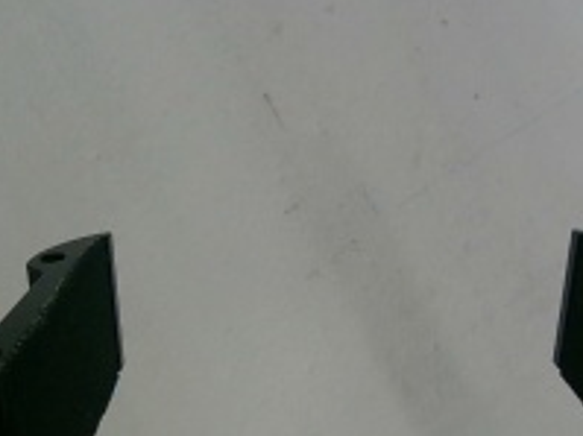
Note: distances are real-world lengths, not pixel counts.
<question>Please give distance of the spot at (x=350, y=320) from the spot at (x=549, y=358).</question>
<answer>Between the spot at (x=350, y=320) and the spot at (x=549, y=358), the distance is 8.1 centimetres.</answer>
<question>Tell me the distance between the spot at (x=481, y=100) and the spot at (x=265, y=305).</question>
<answer>Straight-line distance, the spot at (x=481, y=100) to the spot at (x=265, y=305): 11.8 centimetres.</answer>
<question>what is distance of the spot at (x=350, y=320) to the camera</question>
<answer>From the viewpoint of this photo, the spot at (x=350, y=320) is 25.4 centimetres away.</answer>
<question>depth from camera for the spot at (x=265, y=305)</question>
<answer>The camera is separated from the spot at (x=265, y=305) by 25.4 centimetres.</answer>
